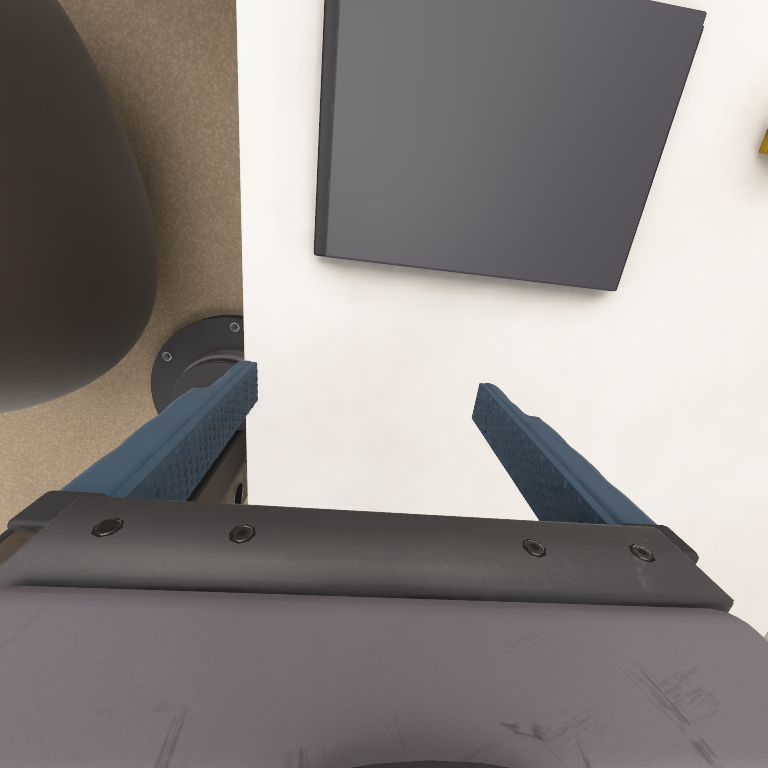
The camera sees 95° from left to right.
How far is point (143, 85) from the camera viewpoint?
2.668 ft

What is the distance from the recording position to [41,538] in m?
0.061

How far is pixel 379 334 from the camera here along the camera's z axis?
31.8 centimetres

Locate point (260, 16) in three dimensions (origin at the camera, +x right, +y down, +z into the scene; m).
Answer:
(-0.084, -0.249, 0.237)

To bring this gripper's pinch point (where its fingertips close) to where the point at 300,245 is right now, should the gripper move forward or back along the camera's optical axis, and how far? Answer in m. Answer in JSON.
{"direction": "forward", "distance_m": 0.081}

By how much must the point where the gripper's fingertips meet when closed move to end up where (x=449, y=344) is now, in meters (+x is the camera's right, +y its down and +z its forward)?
(0.069, -0.041, 0.117)

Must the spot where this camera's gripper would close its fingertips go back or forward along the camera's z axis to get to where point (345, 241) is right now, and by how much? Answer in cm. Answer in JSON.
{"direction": "forward", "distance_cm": 5.7}

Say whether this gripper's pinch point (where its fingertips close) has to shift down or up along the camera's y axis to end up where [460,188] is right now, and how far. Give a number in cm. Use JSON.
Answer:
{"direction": "up", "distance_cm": 14.8}

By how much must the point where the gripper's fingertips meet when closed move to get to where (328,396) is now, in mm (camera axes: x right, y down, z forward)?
(-45, 8, 128)

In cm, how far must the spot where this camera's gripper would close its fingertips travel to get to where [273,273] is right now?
15.5

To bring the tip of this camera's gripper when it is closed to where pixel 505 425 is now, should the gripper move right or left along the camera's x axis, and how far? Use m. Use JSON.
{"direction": "right", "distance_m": 0.067}

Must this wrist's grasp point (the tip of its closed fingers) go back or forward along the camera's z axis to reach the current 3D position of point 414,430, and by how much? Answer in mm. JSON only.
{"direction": "forward", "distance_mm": 147}

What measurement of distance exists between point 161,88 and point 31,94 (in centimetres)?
45.1

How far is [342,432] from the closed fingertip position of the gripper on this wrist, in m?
0.153

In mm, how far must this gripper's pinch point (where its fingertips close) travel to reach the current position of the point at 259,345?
154

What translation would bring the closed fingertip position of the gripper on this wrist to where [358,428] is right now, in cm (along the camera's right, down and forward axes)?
(-1.7, 4.0, 14.2)

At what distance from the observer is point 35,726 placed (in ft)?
0.124

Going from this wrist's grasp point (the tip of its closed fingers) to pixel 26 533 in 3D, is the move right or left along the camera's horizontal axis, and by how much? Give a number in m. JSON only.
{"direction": "left", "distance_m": 0.066}

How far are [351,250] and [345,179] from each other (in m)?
0.048
